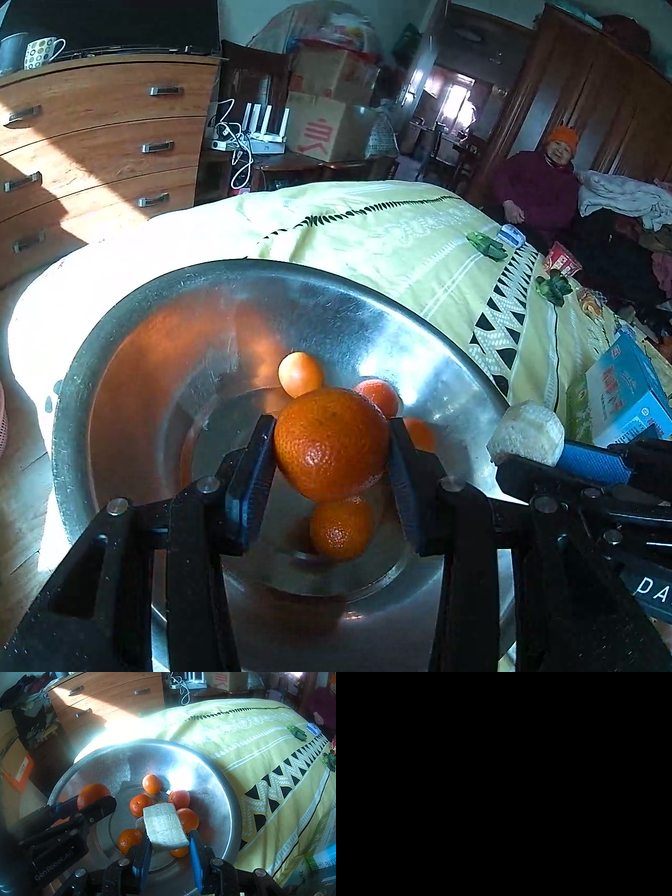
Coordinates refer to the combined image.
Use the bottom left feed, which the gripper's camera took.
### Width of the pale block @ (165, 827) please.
~3.0 centimeters

